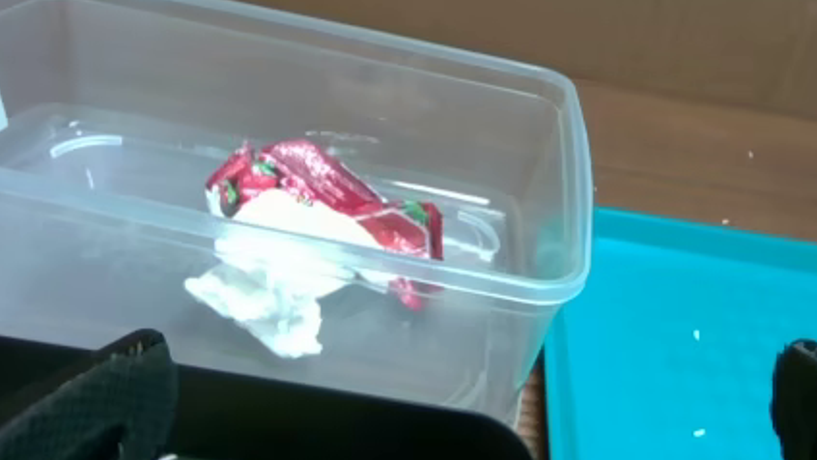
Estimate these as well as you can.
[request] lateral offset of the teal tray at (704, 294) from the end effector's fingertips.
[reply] 136 millimetres right.
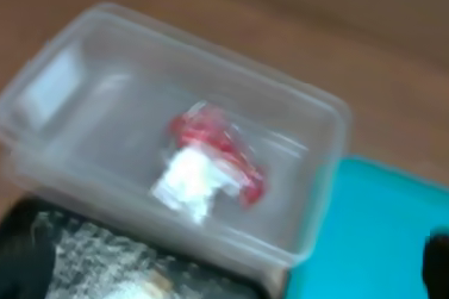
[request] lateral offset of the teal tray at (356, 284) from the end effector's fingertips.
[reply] 127 millimetres right.
